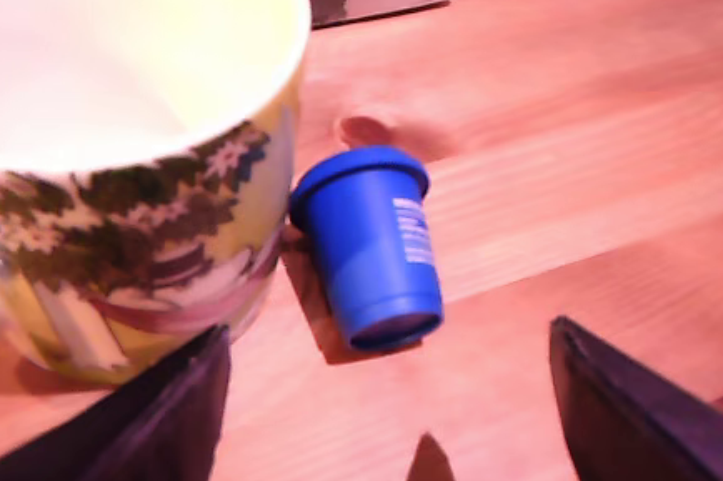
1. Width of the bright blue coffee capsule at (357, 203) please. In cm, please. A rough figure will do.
About 3 cm.
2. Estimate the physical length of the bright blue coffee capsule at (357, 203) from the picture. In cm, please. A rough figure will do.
About 5 cm.
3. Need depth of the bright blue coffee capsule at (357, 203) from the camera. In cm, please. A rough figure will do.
About 18 cm.
